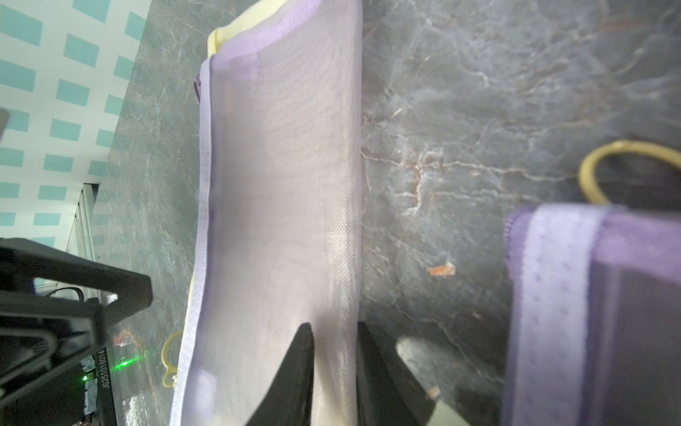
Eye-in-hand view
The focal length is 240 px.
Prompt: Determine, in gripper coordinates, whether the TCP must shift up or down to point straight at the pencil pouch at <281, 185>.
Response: Go up.

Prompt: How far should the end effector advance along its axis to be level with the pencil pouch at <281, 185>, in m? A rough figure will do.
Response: 0.05 m more.

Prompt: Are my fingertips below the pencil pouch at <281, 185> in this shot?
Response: Yes.

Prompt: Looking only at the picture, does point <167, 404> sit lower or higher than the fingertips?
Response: Point <167, 404> is lower in the picture.

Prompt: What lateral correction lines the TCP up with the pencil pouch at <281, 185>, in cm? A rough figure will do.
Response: Close to 3 cm to the left.

